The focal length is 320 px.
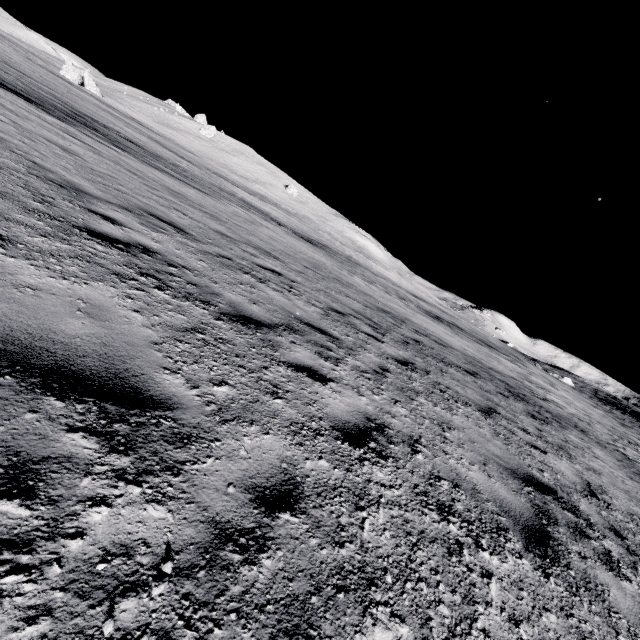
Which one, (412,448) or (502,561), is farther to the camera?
(412,448)

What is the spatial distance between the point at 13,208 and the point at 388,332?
8.25m

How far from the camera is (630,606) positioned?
124 inches

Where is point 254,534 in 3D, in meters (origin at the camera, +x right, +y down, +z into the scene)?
(-0.36, 1.16, 1.73)

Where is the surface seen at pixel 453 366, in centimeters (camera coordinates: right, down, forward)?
(433, 151, 1037)

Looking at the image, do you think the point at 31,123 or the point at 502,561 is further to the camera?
the point at 31,123

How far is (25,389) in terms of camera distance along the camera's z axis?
5.81 ft

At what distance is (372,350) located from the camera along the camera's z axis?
6.65 metres

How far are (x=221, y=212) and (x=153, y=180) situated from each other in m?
2.90

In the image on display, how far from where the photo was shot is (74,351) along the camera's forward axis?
221 cm

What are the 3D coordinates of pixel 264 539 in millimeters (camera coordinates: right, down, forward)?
(-302, 1193, 1739)

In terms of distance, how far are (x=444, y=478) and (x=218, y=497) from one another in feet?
8.51

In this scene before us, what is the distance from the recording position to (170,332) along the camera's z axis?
10.1 ft

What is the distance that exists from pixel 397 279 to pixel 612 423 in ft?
148

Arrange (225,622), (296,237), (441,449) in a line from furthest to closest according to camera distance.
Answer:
(296,237) → (441,449) → (225,622)

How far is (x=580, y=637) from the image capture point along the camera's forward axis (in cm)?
238

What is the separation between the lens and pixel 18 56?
1494 inches

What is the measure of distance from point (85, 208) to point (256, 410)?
14.9ft

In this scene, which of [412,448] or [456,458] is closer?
[412,448]

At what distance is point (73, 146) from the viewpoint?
904cm

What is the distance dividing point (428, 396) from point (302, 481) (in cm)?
416

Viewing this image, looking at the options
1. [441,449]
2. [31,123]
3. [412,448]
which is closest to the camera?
[412,448]

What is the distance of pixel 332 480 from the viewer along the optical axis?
245 centimetres
